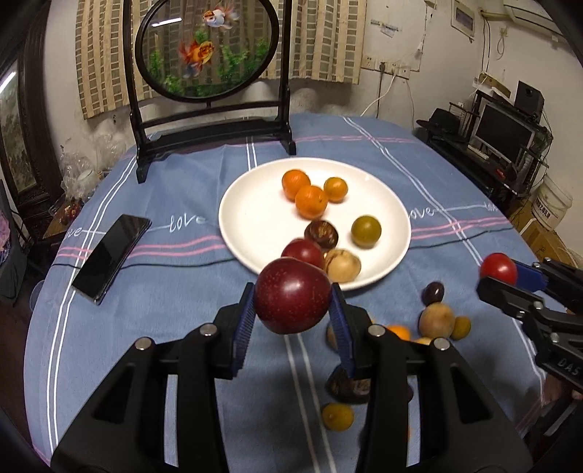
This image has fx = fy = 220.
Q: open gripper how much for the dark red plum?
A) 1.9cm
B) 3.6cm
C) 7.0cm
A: B
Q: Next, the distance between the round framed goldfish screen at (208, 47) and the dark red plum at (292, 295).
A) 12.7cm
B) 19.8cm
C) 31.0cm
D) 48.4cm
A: D
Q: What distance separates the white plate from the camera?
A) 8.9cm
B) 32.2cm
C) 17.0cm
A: B
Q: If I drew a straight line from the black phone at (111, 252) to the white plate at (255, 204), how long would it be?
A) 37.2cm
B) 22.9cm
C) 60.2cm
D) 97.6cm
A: B
